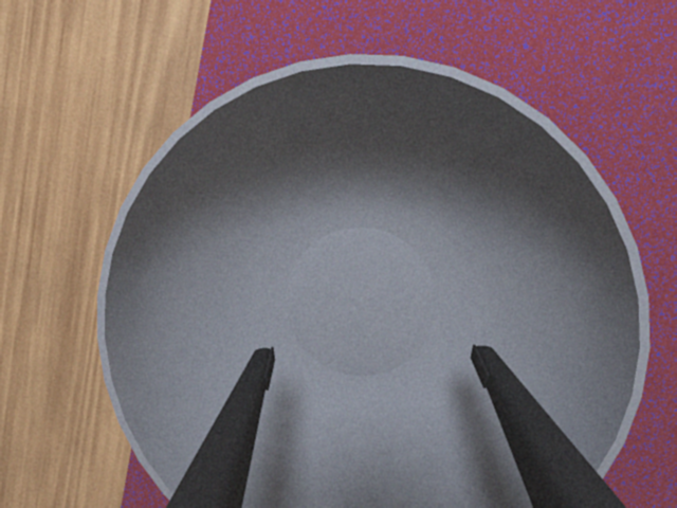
the spot at pixel [91, 479] vs the spot at pixel [476, 282] depth delta	4 cm.
the spot at pixel [261, 329] vs the spot at pixel [205, 110] depth delta	7 cm.
range the bowl seen at [370, 287] to the spot at pixel [276, 215]	6 cm.
measured depth of the bowl seen at [370, 287]	18 cm.
the spot at pixel [476, 282] distance from the spot at pixel [91, 479]	25 cm.
true distance the spot at pixel [205, 110] to the spot at pixel [242, 197]	5 cm.
depth reading for the spot at pixel [242, 197]	16 cm.
